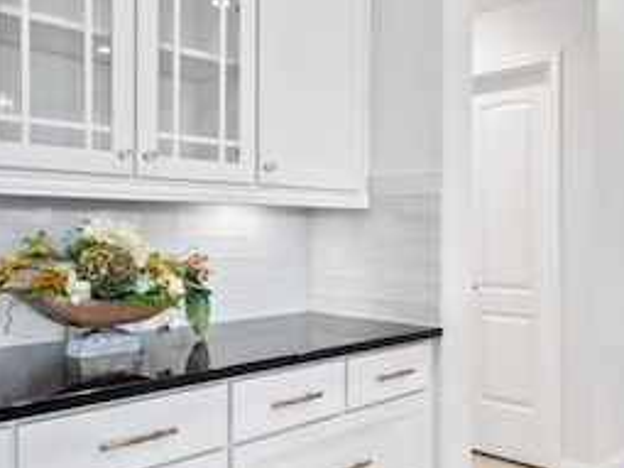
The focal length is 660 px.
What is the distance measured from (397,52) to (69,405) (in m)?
1.50

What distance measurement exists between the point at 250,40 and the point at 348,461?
1.27 meters

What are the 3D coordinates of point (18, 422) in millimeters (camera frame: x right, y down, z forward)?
(-536, 347, 1325)

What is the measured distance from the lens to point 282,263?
8.16 ft

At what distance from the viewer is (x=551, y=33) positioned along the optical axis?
316 centimetres

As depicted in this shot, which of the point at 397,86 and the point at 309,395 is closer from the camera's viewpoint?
the point at 309,395

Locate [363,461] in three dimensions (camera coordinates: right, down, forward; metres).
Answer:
(0.16, 0.66, 1.95)

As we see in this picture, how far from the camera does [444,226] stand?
211 cm

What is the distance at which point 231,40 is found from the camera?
6.63ft

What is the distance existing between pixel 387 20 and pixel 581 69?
1.28 metres

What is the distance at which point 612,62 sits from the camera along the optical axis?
3.04 metres

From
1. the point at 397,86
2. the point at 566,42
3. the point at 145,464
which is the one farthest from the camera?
the point at 566,42

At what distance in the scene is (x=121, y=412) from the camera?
57.3 inches

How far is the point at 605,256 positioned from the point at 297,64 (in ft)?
5.93

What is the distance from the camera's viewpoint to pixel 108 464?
144 centimetres

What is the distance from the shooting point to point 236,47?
79.7 inches

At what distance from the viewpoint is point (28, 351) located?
5.90 ft

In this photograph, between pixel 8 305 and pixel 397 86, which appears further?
pixel 397 86

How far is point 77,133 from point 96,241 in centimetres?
28

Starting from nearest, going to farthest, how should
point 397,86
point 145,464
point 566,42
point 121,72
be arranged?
point 145,464 → point 121,72 → point 397,86 → point 566,42

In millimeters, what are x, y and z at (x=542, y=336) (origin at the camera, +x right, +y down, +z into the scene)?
(1179, 518, 3284)

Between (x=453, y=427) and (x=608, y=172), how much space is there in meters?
1.57

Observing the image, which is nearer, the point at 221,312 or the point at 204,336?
the point at 204,336
